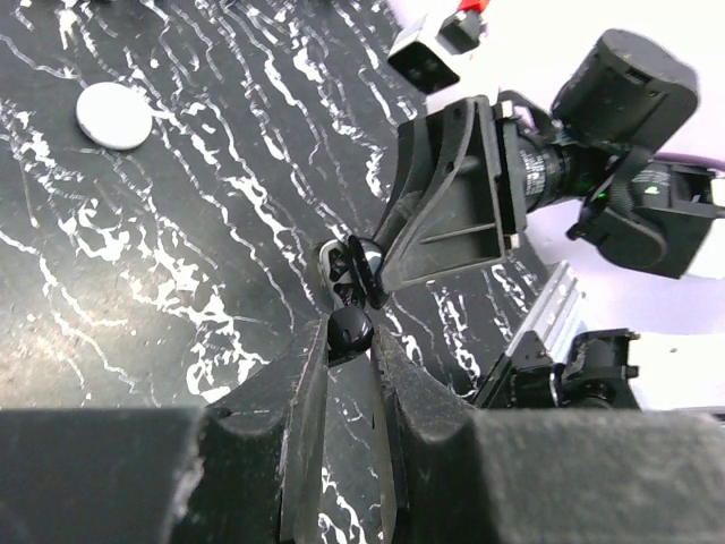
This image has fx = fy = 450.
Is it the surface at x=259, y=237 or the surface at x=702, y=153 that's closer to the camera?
the surface at x=259, y=237

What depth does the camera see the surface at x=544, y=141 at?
29.3 cm

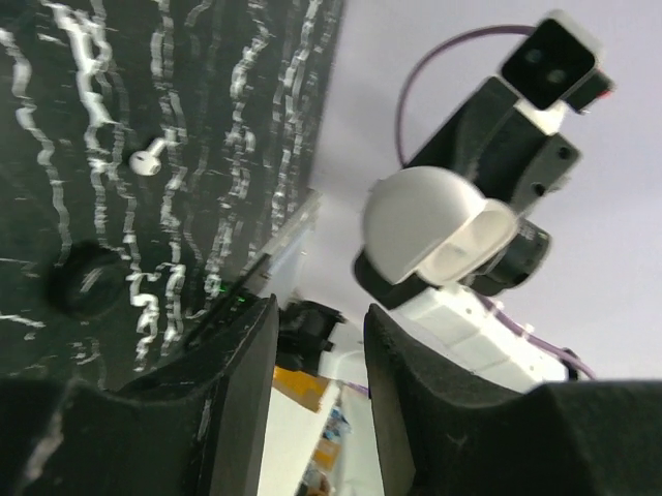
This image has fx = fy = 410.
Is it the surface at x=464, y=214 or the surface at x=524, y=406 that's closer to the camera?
the surface at x=524, y=406

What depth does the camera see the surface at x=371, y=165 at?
65.8 cm

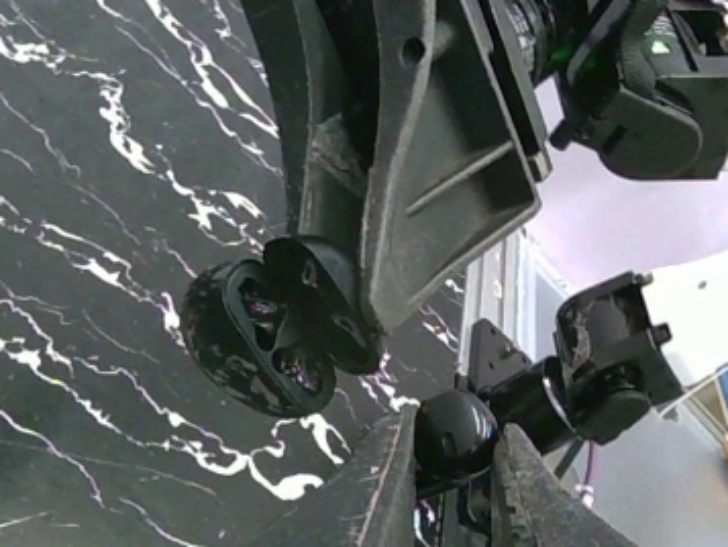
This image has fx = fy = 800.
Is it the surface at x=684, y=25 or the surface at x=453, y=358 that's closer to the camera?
the surface at x=684, y=25

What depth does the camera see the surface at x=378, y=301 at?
21.8 cm

